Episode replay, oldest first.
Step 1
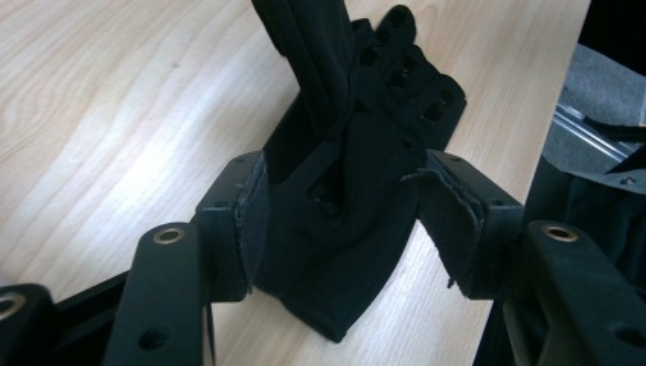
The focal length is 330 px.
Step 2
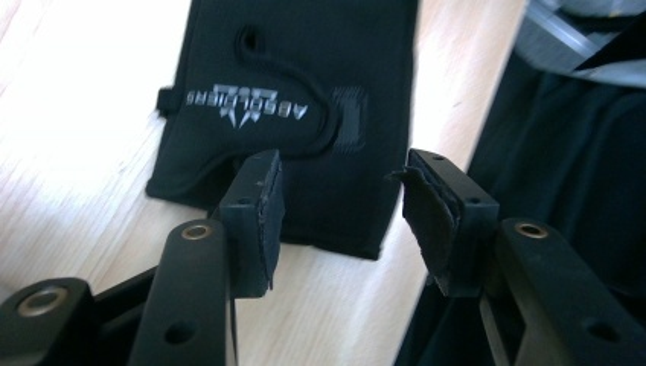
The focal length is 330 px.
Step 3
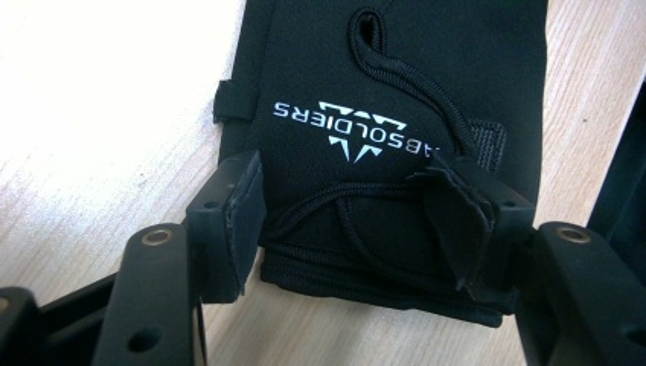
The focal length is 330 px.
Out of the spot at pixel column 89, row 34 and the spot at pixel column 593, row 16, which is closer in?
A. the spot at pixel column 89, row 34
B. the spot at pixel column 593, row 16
A.
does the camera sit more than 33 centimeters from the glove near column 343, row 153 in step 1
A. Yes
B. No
B.
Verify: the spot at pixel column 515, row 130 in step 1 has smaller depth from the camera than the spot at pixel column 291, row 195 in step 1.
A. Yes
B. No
B.
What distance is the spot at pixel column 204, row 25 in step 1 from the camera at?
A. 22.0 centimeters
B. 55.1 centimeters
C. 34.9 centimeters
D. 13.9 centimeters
A.
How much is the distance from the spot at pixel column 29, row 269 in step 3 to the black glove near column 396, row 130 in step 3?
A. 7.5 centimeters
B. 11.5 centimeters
B.
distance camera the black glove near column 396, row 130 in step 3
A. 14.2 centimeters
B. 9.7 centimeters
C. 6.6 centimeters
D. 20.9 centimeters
B.
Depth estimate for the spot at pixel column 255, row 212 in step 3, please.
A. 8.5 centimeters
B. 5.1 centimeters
A.
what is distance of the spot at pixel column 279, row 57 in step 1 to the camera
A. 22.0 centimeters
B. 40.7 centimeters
A.
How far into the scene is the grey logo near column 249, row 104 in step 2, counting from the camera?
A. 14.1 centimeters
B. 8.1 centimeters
A.
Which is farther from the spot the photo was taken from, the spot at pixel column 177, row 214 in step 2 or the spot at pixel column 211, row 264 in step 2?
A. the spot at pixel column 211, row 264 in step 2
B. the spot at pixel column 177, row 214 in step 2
B.
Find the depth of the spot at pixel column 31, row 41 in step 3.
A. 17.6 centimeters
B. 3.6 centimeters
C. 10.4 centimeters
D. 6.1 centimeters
C.
